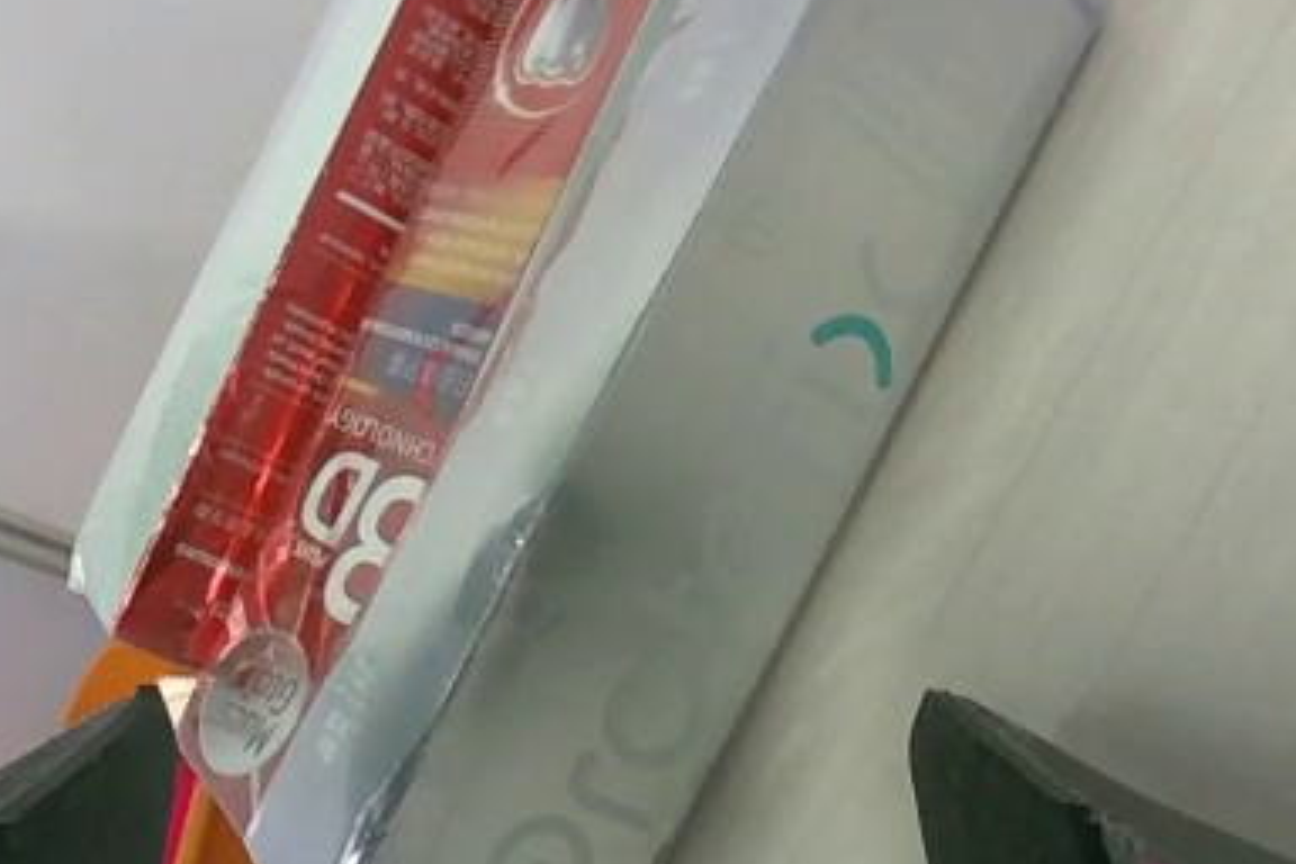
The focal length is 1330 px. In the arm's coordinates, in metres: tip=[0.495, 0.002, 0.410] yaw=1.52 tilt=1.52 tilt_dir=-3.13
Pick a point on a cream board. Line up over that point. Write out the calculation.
Cream board: at (1260, 491)
Where the gripper would land: (804, 840)
Gap right in the picture ≈ 0.068 m
Gap up in the picture ≈ 0.019 m
Picture right, in the arm's axes = (cos(yaw), sin(yaw)) = (cos(1.52), sin(1.52)) = (0.051, 0.999)
Picture up, in the arm's axes = (-sin(yaw), cos(yaw)) = (-0.999, 0.051)
Move = gap right × picture right + gap up × picture up = 0.068 × (0.051, 0.999) + 0.019 × (-0.999, 0.051) = (-0.016, 0.069) m
New position = tip + move = (0.495, 0.002) + (-0.016, 0.069) = (0.479, 0.071) m
Length of the move = √((-0.016)² + 0.069²) = 0.071 m
Lined up before moving (within 0.02 m)? 0.071 ≥ 0.02, so no
